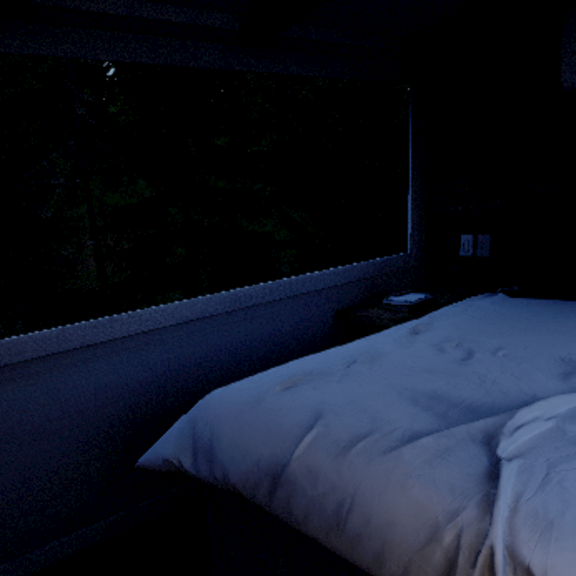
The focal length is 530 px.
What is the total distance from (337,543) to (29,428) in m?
1.37

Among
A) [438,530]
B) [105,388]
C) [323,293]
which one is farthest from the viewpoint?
[323,293]

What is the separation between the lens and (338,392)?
1.70m

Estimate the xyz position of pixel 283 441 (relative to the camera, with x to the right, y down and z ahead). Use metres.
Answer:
(-0.01, 0.45, 1.47)

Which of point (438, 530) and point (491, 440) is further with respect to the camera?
point (491, 440)

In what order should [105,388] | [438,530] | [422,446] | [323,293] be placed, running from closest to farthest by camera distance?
[438,530]
[422,446]
[105,388]
[323,293]

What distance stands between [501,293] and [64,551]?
2523 mm

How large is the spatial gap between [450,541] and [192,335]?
1674 mm

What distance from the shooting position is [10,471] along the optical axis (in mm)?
1945

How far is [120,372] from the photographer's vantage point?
89.0 inches

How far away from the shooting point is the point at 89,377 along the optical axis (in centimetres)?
216

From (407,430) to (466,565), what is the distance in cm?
41

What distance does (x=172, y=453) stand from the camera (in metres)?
1.74

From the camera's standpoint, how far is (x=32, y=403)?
200cm

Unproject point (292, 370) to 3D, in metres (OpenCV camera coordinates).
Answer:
(0.01, 0.32, 1.96)

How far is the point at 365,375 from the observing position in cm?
183

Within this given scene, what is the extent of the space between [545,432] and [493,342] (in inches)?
32.3

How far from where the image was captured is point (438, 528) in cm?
109

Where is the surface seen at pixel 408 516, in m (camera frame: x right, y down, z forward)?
(0.27, 0.51, 1.14)

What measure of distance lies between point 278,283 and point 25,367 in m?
1.34

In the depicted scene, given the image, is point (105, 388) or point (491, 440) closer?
point (491, 440)

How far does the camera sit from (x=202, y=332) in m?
2.55
